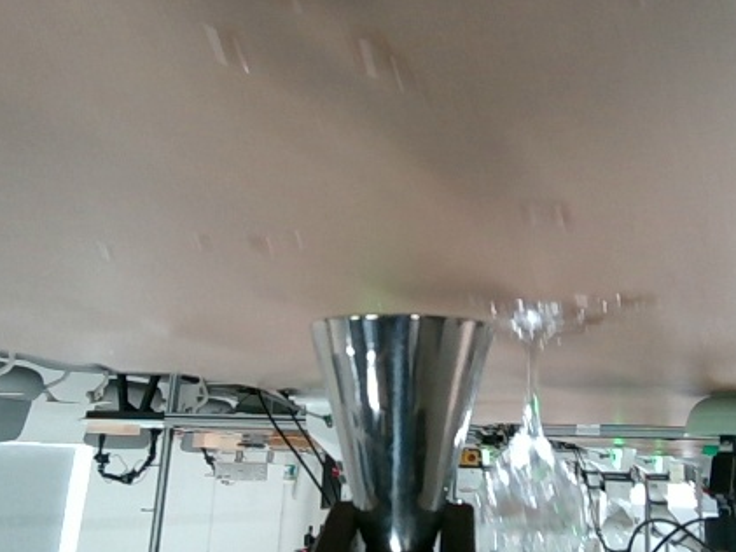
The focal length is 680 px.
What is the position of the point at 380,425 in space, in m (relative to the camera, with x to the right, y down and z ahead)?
(0.003, 0.031, 0.140)

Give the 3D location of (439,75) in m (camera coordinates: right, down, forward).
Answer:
(0.020, -0.056, 0.191)

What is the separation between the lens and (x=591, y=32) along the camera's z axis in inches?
6.51

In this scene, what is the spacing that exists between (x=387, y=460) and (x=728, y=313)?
0.38m

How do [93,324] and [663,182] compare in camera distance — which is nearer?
[663,182]

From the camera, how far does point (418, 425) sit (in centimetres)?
13.9

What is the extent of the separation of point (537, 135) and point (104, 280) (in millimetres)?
333

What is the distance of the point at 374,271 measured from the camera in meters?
0.40

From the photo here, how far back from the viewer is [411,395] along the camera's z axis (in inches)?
5.49

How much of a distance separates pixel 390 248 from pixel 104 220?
0.456ft

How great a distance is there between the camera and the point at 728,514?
2.678 ft

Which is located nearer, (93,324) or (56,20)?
(56,20)

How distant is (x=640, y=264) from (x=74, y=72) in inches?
10.58

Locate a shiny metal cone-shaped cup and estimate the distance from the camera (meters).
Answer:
[401,409], 0.139 meters

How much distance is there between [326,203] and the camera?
29.5 cm

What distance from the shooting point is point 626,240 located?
30.9 centimetres

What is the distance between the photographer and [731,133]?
0.20 m

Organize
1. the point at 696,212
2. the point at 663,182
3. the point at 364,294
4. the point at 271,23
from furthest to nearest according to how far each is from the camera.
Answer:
the point at 364,294
the point at 696,212
the point at 663,182
the point at 271,23
